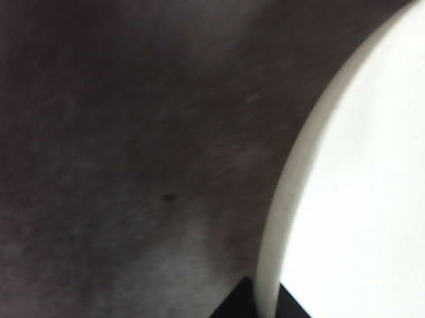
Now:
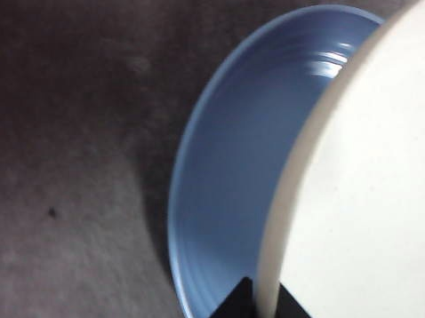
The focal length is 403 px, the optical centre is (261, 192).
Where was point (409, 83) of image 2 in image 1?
out of view
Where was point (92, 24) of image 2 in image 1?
out of view
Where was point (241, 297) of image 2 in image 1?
on the gripper
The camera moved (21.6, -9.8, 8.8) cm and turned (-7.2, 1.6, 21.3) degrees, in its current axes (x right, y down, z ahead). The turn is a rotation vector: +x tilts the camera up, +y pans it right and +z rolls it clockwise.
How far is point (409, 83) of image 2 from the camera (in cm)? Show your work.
Match in image 1: out of view, so can't triangulate
Estimated depth ~ 14.1 cm
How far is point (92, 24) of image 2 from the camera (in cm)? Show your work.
Match in image 1: out of view, so can't triangulate
Estimated depth ~ 16.3 cm
